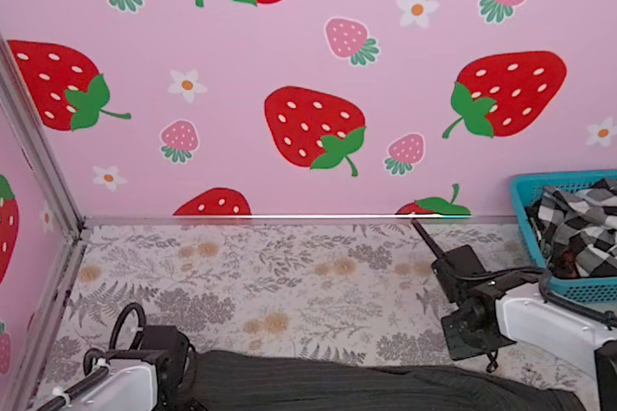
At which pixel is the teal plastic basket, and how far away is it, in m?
(588, 231), 1.077 m
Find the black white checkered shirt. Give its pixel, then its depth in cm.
(588, 230), 107.7 cm
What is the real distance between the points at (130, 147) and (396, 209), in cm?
51.0
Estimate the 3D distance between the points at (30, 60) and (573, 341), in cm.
91.2
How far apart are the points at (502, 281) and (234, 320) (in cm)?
49.3
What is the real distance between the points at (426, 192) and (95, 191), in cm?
63.1
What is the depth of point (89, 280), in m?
1.14
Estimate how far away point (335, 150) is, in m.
1.15
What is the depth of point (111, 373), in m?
0.65
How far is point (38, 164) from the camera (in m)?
1.12
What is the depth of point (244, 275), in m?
1.15
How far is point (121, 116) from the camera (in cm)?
109.3
